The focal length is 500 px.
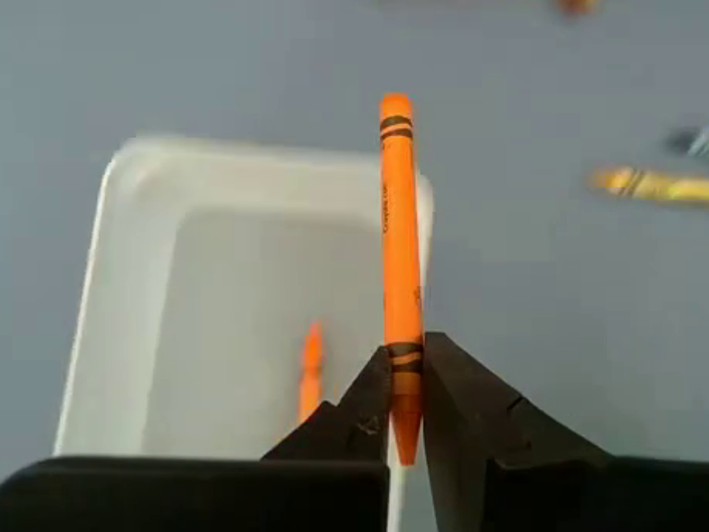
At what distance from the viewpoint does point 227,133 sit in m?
0.264

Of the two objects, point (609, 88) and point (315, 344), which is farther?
point (609, 88)

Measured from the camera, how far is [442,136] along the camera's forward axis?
0.265 m

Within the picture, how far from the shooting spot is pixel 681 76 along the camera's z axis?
0.889 feet

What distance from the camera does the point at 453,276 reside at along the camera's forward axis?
25.4 centimetres

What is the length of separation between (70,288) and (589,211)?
0.269 m

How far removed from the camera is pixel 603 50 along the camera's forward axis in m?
0.273

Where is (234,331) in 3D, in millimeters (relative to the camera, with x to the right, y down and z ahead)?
(-60, 33, 247)

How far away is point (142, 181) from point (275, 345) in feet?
0.322

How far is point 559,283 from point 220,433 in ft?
0.603

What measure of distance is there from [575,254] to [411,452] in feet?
0.642

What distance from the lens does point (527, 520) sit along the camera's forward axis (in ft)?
0.155

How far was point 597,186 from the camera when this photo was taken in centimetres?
26.2

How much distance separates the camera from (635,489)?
0.035m

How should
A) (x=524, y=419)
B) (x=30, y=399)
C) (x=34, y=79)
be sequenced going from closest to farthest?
(x=524, y=419)
(x=30, y=399)
(x=34, y=79)

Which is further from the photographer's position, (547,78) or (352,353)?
(547,78)

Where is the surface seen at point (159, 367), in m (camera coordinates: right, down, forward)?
(-0.097, 0.050, 0.245)

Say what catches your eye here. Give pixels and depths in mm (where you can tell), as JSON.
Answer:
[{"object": "clear tray", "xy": [133, 282]}, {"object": "orange crayon", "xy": [397, 251], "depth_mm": 103}]
